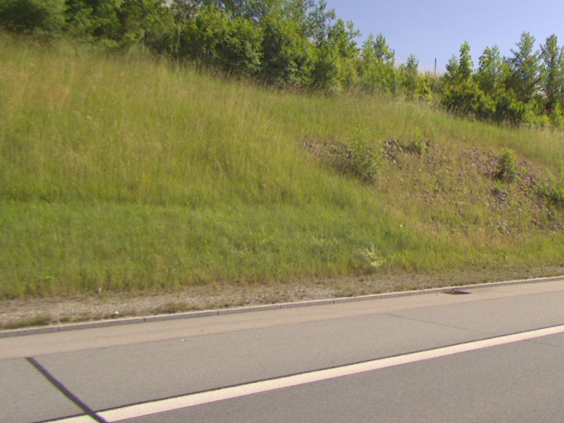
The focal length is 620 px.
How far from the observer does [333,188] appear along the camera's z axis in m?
16.5

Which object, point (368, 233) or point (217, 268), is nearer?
point (217, 268)

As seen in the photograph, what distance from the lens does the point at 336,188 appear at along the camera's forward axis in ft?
54.5

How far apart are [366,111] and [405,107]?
278 centimetres

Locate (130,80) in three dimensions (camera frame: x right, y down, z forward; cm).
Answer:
(-434, -370, 1919)

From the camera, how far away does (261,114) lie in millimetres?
20396

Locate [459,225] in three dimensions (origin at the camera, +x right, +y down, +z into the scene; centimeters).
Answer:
(502, 37, 1703)

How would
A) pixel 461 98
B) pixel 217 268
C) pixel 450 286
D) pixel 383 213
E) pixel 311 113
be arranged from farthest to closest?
pixel 461 98, pixel 311 113, pixel 383 213, pixel 450 286, pixel 217 268

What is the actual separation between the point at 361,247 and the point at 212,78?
1007 cm

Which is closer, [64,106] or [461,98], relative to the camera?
[64,106]

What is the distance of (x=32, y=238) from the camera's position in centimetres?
1117

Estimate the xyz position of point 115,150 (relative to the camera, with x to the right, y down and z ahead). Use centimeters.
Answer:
(-360, -130, 1452)

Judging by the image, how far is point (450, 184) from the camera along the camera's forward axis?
20717mm

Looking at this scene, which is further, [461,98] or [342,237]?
[461,98]

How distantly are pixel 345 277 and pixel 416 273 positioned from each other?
1801 millimetres

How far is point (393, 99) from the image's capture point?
27318mm

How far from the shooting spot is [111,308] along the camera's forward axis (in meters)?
9.56

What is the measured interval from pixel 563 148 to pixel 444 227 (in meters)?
17.2

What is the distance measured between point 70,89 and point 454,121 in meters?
18.0

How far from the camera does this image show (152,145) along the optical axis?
49.1 feet

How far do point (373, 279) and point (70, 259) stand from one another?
5579 mm

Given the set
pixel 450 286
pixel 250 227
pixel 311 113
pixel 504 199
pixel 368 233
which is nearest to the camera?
pixel 450 286

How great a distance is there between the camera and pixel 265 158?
1695 cm
